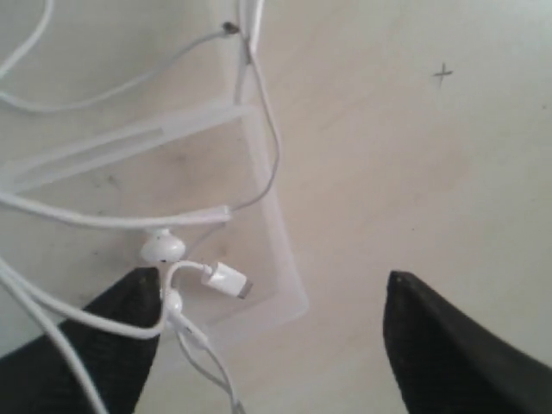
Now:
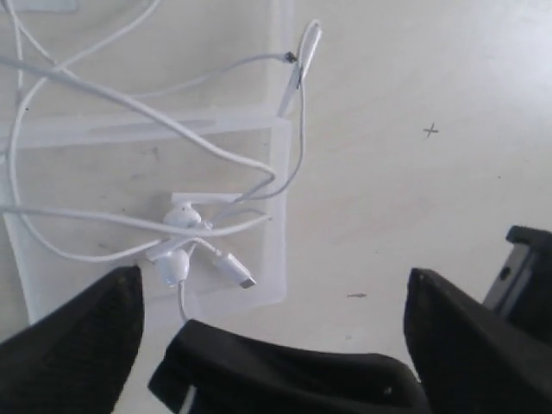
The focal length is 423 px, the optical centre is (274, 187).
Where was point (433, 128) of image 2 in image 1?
[445, 69]
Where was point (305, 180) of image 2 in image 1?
[301, 169]
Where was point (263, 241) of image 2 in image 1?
[270, 249]
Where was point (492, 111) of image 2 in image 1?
[514, 32]
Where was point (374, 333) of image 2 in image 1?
hidden
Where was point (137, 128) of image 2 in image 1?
[80, 158]
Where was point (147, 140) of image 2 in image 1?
[96, 168]
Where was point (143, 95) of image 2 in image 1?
[75, 117]
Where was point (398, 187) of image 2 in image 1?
[419, 151]
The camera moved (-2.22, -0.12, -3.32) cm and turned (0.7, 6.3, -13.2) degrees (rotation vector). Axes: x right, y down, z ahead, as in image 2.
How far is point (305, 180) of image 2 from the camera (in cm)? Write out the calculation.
Same point in image 1: (301, 169)
Lens distortion: small
Corrected for the turn = (301, 169) rotated by (-0.7, -6.3, 13.2) degrees = (258, 175)
Disparity in x = 258 - 305 = -47 px
Pixels from centre = 258 - 274 = -16 px
Depth = (focal length * move right - pixels from centre * move ahead) / disparity = (423 * (-2.22) - (-16) * (-3.32)) / (-47) = (-939.06 - 53.12) / (-47) = -992.18 / (-47) = 21.1 cm
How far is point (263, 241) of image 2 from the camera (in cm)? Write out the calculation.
Same point in image 1: (270, 249)
Lens distortion: small
Corrected for the turn = (270, 249) rotated by (-0.7, -6.3, 13.2) degrees = (209, 247)
Disparity in x = 209 - 263 = -54 px
Pixels from centre = 209 - 274 = -65 px
Depth = (focal length * move right - pixels from centre * move ahead) / disparity = (423 * (-2.22) - (-65) * (-3.32)) / (-54) = (-939.06 - 215.8) / (-54) = -1154.86 / (-54) = 21.4 cm
